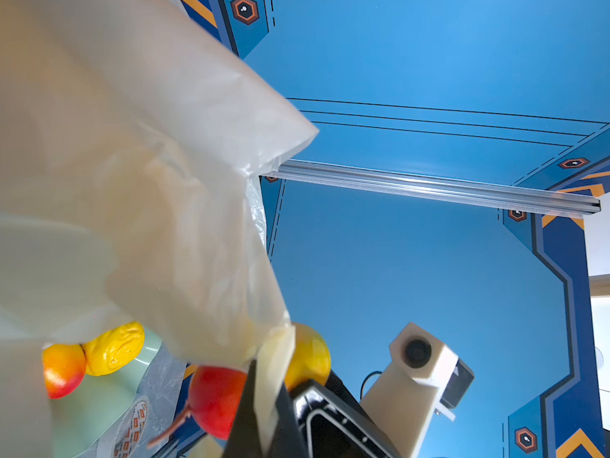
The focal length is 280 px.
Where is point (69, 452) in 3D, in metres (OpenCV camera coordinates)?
(-0.232, 0.206, 0.246)

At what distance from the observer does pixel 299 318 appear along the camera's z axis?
2.488 feet

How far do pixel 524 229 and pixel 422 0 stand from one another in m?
0.662

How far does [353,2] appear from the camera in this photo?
1.296 ft

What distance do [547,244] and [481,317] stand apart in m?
0.255

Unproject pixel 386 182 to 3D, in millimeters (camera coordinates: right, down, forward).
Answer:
(222, -125, 826)

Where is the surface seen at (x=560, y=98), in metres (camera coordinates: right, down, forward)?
(0.419, -0.204, 0.526)

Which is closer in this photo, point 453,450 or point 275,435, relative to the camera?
point 275,435

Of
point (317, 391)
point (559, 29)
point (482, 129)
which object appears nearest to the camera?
point (317, 391)

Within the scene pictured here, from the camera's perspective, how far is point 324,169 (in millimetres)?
831

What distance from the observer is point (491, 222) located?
82.8cm

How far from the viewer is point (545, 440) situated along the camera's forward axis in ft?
2.312

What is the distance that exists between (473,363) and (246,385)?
32.18 inches

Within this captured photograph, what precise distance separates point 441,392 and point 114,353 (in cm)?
32.3

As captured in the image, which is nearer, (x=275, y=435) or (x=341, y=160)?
(x=275, y=435)

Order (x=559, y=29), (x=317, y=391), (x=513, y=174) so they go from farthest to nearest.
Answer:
(x=513, y=174) > (x=559, y=29) > (x=317, y=391)

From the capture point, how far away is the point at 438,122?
613mm

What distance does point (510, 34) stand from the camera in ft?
1.400

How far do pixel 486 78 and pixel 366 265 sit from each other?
0.459m

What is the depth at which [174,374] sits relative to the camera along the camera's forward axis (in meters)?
0.603

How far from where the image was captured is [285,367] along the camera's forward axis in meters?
0.085

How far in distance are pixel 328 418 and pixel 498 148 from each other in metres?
0.707

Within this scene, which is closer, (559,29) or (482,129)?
(559,29)
